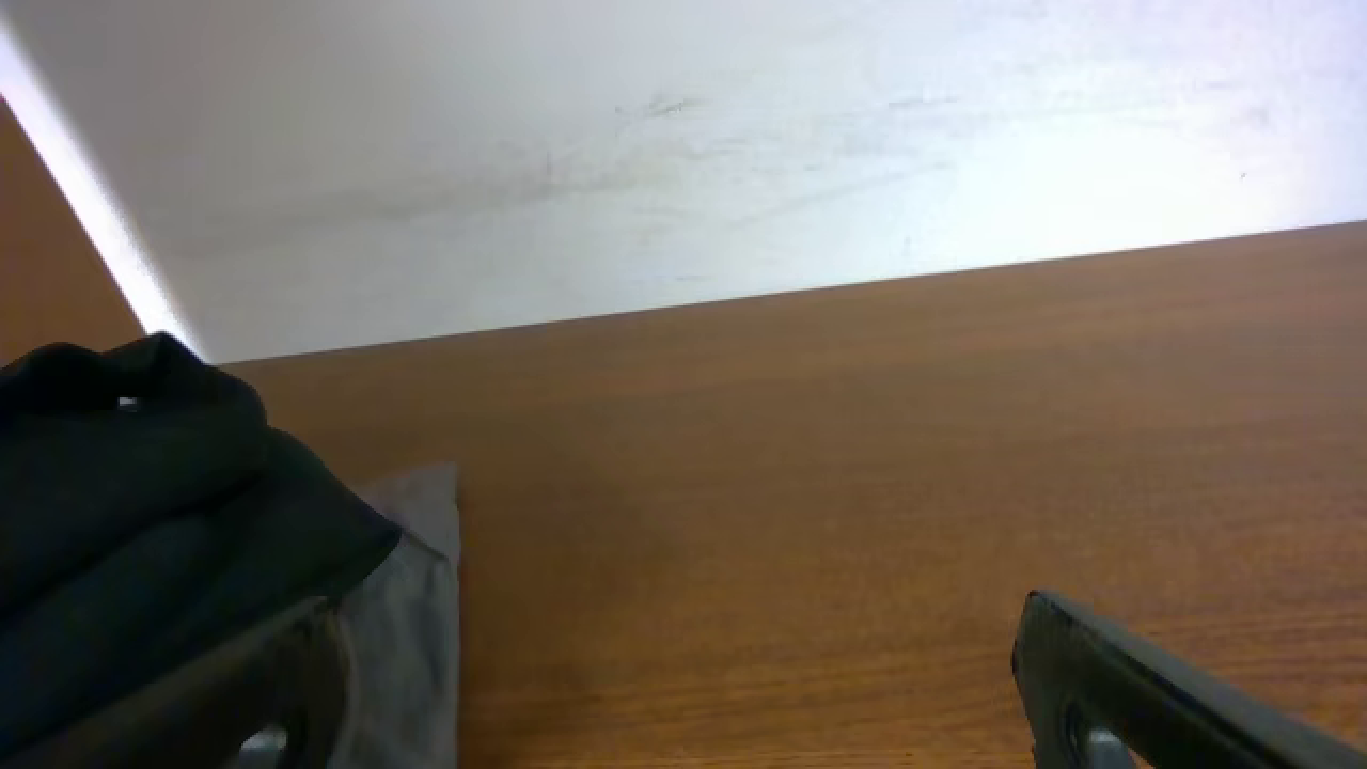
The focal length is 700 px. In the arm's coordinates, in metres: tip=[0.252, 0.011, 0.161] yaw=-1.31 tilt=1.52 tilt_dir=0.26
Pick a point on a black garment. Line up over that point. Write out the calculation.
Black garment: pixel (129, 492)
Spot straight below the gripper: below the picture
Error right in the picture: about -0.173 m
Error up in the picture: about 0.098 m
Picture right, in the arm's axes = (cos(yaw), sin(yaw)) = (cos(-1.31), sin(-1.31)) = (0.258, -0.966)
Picture up, in the arm's axes = (-sin(yaw), cos(yaw)) = (0.966, 0.258)
Move = error right * picture right + error up * picture up = -0.173 * (0.258, -0.966) + 0.098 * (0.966, 0.258) = (0.050, 0.192) m
Target = tip + move = (0.252, 0.011) + (0.050, 0.192) = (0.302, 0.203) m
Length of the move = sqrt(0.050^2 + 0.192^2) = 0.198 m
Already lined up (within 0.02 m)? 0.198 >= 0.02, so no
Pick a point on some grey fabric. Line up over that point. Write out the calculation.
Grey fabric: pixel (417, 609)
Spot straight below the gripper: below the picture
Error right in the picture: about -0.152 m
Error up in the picture: about 0.168 m
Picture right, in the arm's axes = (cos(yaw), sin(yaw)) = (cos(-1.31), sin(-1.31)) = (0.258, -0.966)
Picture up, in the arm's axes = (-sin(yaw), cos(yaw)) = (0.966, 0.258)
Move = error right * picture right + error up * picture up = -0.152 * (0.258, -0.966) + 0.168 * (0.966, 0.258) = (0.123, 0.190) m
Target = tip + move = (0.252, 0.011) + (0.123, 0.190) = (0.375, 0.201) m
Length of the move = sqrt(0.123^2 + 0.190^2) = 0.226 m
Already lined up (within 0.02 m)? 0.226 >= 0.02, so no
